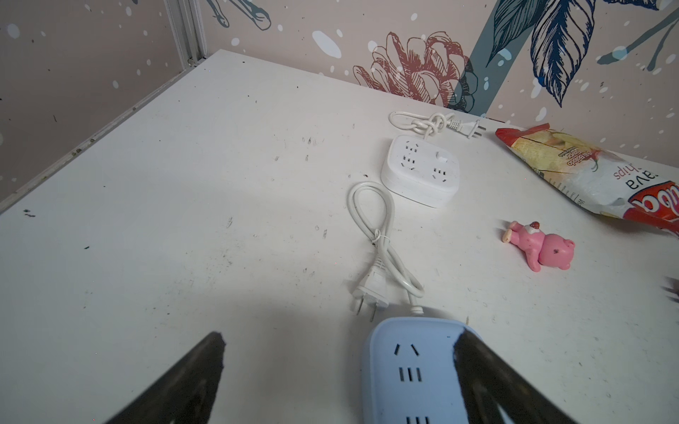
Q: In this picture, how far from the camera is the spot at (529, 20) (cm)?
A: 41.9 centimeters.
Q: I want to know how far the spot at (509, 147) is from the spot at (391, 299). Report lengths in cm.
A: 36.6 centimeters.
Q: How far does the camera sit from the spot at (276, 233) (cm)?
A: 24.8 centimeters.
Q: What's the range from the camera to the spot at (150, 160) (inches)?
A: 11.0 inches.
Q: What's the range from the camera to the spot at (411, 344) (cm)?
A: 17.7 centimeters.
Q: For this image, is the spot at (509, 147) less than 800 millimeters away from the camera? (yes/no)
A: Yes.
